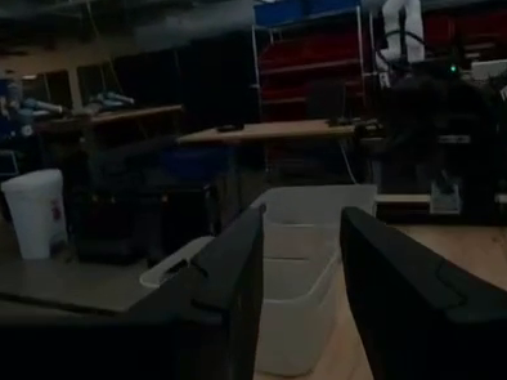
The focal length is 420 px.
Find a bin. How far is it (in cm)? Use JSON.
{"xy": [32, 190], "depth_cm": 299.4}
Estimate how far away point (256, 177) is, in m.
4.005
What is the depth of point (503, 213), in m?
0.685
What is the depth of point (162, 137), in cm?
380.4
